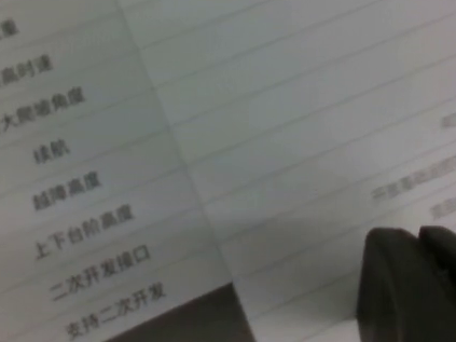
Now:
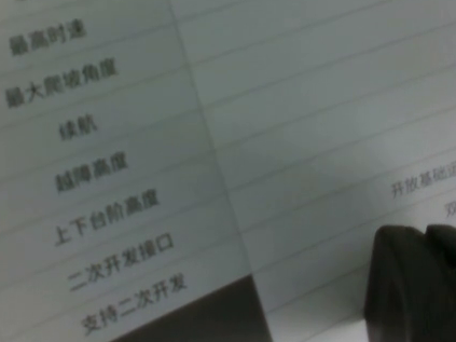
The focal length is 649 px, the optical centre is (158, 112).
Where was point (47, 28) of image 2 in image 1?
[17, 64]
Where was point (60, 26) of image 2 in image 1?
[29, 62]
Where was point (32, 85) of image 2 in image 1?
[6, 116]
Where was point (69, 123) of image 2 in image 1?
[43, 148]
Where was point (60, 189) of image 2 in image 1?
[37, 208]
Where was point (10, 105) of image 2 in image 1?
out of view
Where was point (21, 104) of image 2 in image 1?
out of view
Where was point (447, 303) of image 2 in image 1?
on the gripper
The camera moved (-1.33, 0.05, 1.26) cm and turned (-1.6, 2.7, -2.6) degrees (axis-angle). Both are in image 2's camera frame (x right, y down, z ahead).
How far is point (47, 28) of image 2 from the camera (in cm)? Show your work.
Same point in image 1: (17, 64)
Lens distortion: small
Without the rotation = (17, 64) rotated by (1.6, -2.7, 2.6) degrees = (-13, 38)
Shift in x = -13 - 47 = -60 px
Pixels from centre = -13 - 158 = -171 px
Depth = (focal length * move right - pixels from centre * move ahead) / shift = (649 * (-1.33) - (-171) * 1.26) / (-60) = (-863.17 - (-215.46)) / (-60) = -647.71 / (-60) = 10.8 cm
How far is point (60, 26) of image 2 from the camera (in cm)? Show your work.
Same point in image 1: (29, 62)
Lens distortion: small
Without the rotation = (29, 62) rotated by (1.6, -2.7, 2.6) degrees = (-1, 37)
Shift in x = -1 - 60 = -61 px
Pixels from centre = -1 - 158 = -159 px
Depth = (focal length * move right - pixels from centre * move ahead) / shift = (649 * (-1.33) - (-159) * 1.26) / (-61) = (-863.17 - (-200.34)) / (-61) = -662.83 / (-61) = 10.9 cm
